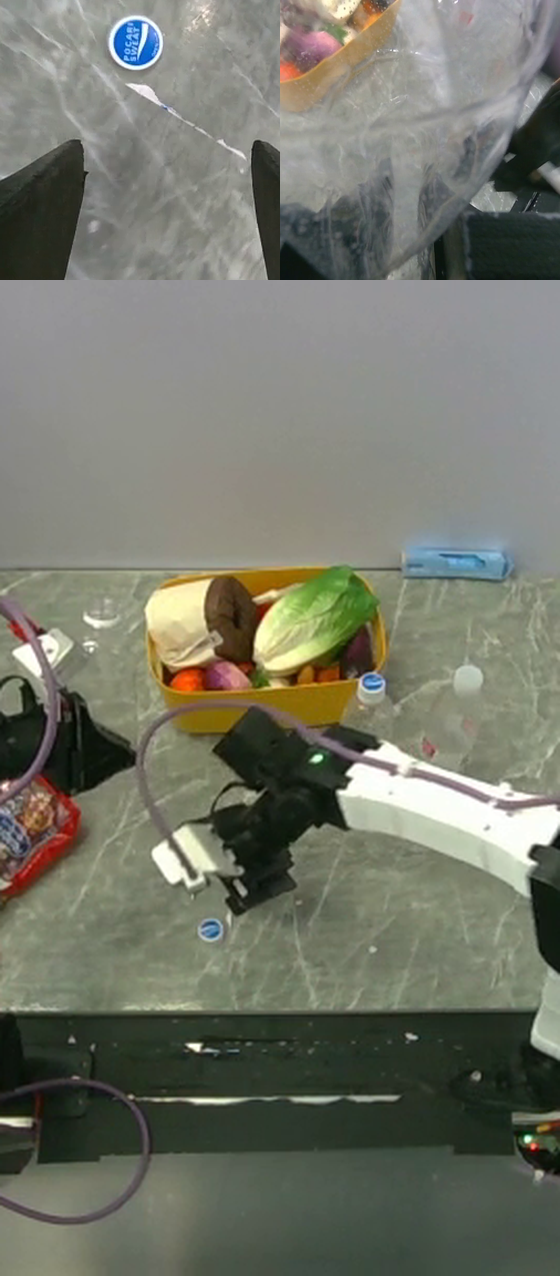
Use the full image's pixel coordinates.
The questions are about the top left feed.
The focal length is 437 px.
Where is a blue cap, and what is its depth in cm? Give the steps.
Pixel: (136, 42)
Edge pixels: (107, 43), (163, 43)
Apparent span = 163 - 107 = 56 px
True span ≈ 2.9 cm
Depth = focal length × true span / apparent span = 437 × 2.9 / 56 = 22.6 cm
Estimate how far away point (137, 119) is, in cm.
25.5
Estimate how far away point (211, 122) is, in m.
0.26
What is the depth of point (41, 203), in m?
0.10
